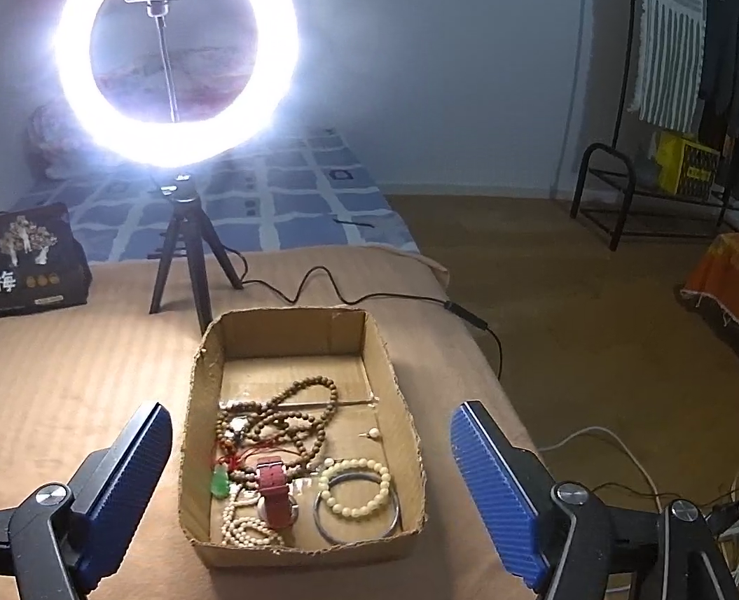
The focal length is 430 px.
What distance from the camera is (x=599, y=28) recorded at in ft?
5.128

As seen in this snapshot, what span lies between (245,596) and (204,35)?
160.7cm

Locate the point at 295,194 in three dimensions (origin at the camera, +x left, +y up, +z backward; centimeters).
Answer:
(16.5, 23.8, -94.4)

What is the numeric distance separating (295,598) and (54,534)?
0.894ft

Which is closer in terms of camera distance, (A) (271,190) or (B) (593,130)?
(A) (271,190)

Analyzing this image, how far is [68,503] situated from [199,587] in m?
0.269

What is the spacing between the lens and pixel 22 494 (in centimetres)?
27.3

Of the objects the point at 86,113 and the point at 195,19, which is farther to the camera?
the point at 195,19

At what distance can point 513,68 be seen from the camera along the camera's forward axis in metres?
1.646

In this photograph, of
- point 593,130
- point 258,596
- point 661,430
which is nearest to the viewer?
point 258,596

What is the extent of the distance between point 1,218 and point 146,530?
466 millimetres

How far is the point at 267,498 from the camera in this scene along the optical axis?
273 mm

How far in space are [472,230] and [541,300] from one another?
0.472 meters

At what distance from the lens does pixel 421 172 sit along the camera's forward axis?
1.859 meters

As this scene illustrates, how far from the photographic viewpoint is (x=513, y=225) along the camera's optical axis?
169.8 cm

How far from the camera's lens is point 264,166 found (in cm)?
111.2

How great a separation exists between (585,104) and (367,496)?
2.128 metres

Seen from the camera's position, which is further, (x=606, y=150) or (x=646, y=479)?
(x=606, y=150)

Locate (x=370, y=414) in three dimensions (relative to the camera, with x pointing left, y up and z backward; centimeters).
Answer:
(-0.3, -11.4, -41.8)

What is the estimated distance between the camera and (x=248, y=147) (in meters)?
1.243

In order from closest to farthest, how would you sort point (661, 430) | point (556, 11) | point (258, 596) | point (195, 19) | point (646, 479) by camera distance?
point (258, 596) → point (646, 479) → point (661, 430) → point (195, 19) → point (556, 11)

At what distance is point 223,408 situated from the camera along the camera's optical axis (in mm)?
394

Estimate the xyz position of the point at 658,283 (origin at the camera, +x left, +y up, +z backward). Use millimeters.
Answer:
(-1128, 57, -1401)
